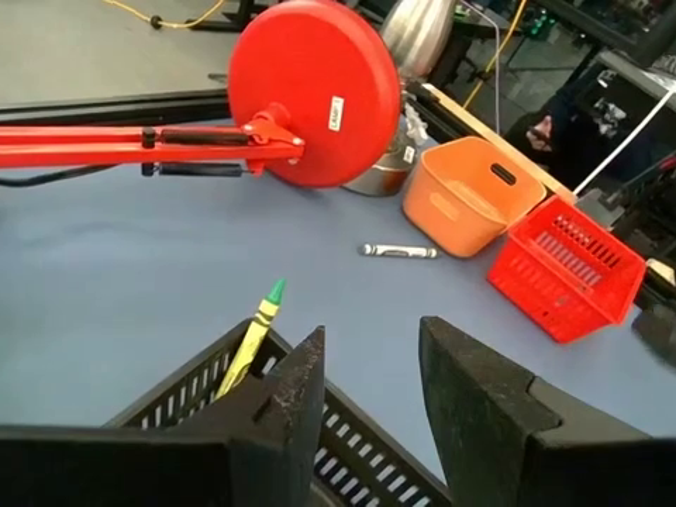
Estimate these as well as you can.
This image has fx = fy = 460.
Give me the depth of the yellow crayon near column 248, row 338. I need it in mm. The distance between the lens and the yellow crayon near column 248, row 338 is 213 mm.
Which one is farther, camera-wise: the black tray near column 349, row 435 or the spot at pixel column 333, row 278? Measured from the camera, the farther of the black tray near column 349, row 435 and the spot at pixel column 333, row 278 is the spot at pixel column 333, row 278.
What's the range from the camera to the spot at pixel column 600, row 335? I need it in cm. The distance between the lens and the spot at pixel column 600, row 335 is 43.8 cm.
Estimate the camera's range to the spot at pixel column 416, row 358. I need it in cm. Measured from the camera, the spot at pixel column 416, row 358 is 32.4 cm away.
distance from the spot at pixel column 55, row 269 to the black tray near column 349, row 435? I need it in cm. The segment joining the spot at pixel column 55, row 269 and the black tray near column 349, row 435 has a length of 19.3 cm.
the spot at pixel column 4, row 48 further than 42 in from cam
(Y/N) Y
